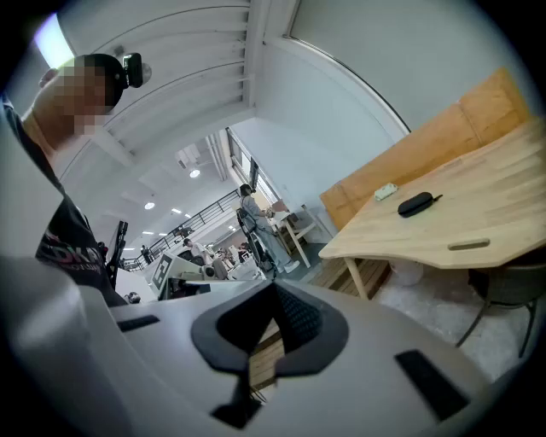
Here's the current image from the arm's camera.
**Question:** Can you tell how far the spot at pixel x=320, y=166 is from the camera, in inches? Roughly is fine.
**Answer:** About 55 in

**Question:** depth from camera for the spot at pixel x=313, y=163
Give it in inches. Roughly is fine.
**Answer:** About 58 in

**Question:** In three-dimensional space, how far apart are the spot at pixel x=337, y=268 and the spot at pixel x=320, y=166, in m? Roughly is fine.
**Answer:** About 1.19 m

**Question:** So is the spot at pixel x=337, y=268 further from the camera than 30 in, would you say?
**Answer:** Yes

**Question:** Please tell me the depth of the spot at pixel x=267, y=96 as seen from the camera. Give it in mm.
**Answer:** About 1333 mm

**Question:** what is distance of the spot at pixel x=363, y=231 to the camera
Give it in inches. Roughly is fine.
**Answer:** About 23 in

